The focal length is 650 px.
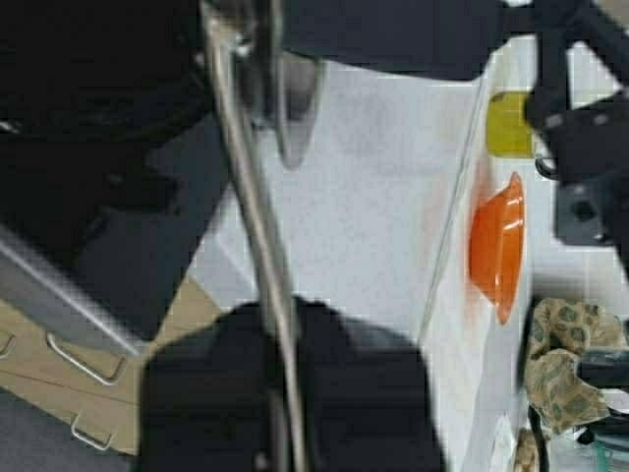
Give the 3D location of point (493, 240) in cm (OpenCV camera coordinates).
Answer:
(20.6, -1.9, 75.8)

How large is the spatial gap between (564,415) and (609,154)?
121.4cm

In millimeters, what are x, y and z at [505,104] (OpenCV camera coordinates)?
(243, -197, 840)

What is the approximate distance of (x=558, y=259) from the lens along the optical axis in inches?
53.40

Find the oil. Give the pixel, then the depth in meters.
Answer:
[508,124], 0.833 meters

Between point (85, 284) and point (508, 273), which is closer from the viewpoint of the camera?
point (85, 284)

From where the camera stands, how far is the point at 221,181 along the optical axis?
1.046 feet

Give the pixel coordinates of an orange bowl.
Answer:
[496, 247]

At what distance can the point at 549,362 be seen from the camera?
131.5cm

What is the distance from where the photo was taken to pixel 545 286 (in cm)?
144.0

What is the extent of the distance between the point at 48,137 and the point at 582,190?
7.93 inches

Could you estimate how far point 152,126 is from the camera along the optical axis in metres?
0.28

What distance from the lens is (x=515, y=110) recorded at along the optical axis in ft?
2.71

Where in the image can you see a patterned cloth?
(564, 349)

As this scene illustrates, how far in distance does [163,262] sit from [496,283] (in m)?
0.55

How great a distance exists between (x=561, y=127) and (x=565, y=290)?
1.26 metres

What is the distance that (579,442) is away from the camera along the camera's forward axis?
5.071 feet

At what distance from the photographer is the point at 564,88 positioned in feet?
0.90

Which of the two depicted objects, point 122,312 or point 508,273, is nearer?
point 122,312
